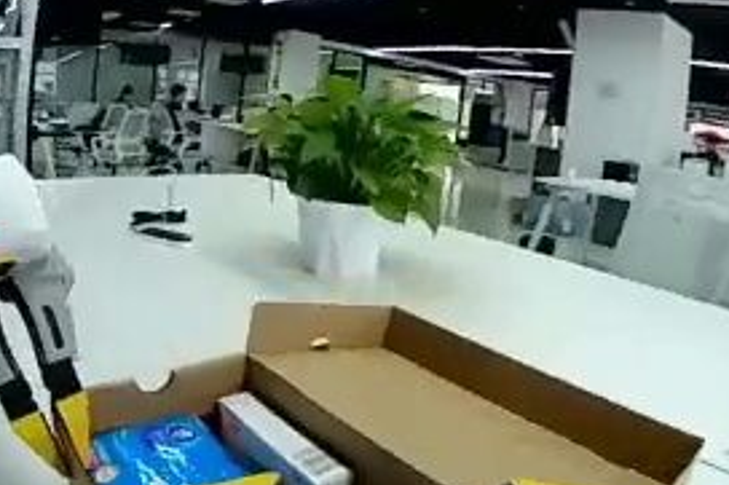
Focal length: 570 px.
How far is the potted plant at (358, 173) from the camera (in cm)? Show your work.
True size ≈ 26.8 cm
Endpoints: (298, 199), (451, 134)
Size in pixels = √((451 - 298)² + (199 - 134)²) = 166 px
Distance from the camera = focal length × true size / size in pixels = 570 × 26.8 / 166 = 92.0 cm
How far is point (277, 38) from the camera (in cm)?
575.3
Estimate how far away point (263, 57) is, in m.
5.820
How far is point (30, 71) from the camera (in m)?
2.026
